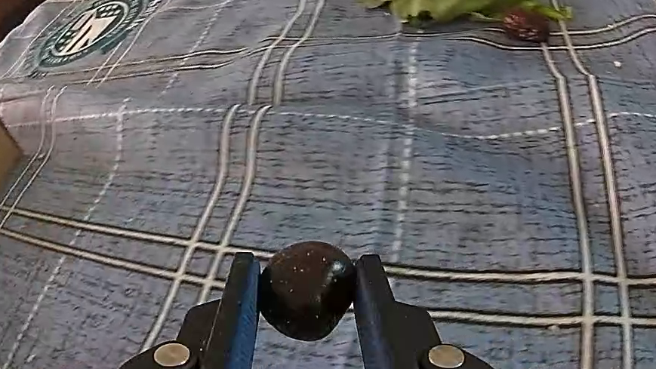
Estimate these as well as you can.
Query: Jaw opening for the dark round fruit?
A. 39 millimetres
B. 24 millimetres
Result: B
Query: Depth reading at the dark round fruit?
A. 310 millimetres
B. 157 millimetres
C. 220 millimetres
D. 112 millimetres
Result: D
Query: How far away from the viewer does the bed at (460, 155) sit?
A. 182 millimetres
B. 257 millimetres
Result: A
